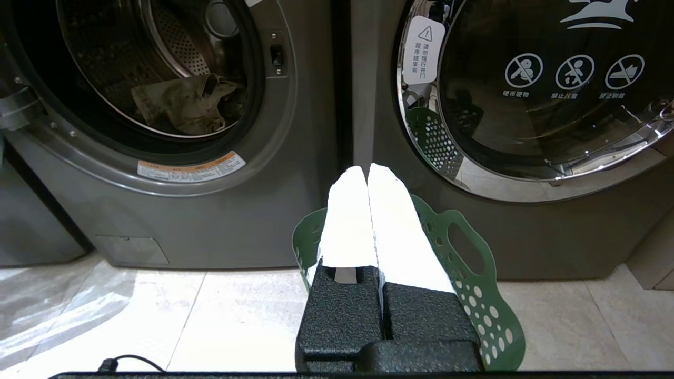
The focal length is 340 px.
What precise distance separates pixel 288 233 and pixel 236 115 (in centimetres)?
31.3

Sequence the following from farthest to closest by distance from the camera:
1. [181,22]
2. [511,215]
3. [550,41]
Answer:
1. [181,22]
2. [511,215]
3. [550,41]

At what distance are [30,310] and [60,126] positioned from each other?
53.8 cm

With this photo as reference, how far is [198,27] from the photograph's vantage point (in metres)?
1.060

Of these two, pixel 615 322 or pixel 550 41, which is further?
pixel 615 322

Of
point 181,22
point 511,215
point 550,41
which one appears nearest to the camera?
point 550,41

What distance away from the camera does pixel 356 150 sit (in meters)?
0.697

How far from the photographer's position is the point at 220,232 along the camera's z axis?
0.851 metres

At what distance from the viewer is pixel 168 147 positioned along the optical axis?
0.783 m

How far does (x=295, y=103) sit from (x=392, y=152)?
0.682 ft

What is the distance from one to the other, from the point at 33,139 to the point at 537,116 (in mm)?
970

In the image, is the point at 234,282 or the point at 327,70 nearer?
the point at 327,70

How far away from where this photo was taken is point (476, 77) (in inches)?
21.66

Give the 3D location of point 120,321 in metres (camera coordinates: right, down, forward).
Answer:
(-0.555, 0.339, 0.858)

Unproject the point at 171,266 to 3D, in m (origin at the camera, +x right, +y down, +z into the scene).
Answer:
(-0.466, 0.215, 0.944)

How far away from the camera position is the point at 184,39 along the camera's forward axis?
42.09 inches

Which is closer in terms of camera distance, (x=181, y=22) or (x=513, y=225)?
(x=513, y=225)

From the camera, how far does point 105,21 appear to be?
804 mm

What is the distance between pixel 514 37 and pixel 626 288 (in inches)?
31.16

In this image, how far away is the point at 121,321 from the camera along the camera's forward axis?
33.79 inches

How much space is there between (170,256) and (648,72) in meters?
1.081

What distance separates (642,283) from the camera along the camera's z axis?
88.9 centimetres

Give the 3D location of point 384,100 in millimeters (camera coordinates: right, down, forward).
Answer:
(78, -154, 598)
